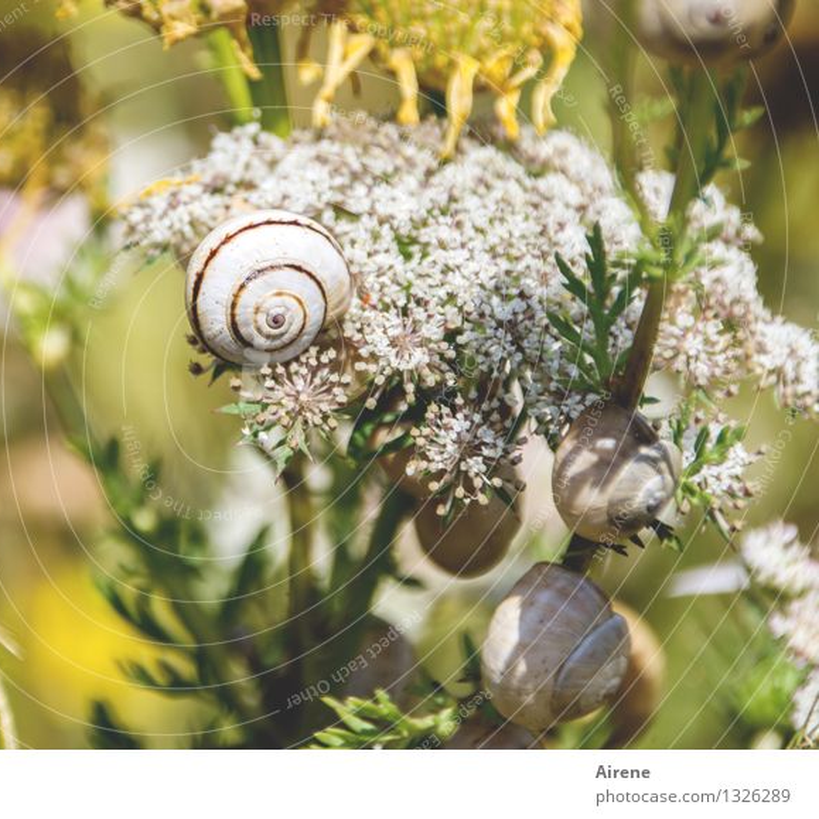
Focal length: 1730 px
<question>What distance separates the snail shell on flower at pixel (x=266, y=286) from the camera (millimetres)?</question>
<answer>167 mm</answer>
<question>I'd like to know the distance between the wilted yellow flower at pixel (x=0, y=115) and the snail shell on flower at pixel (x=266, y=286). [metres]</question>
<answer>0.036 m</answer>
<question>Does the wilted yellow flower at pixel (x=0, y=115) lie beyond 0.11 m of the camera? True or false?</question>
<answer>true</answer>
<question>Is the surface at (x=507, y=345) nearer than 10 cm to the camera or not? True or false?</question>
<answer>false</answer>
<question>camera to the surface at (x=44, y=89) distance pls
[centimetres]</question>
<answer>18.2 cm</answer>
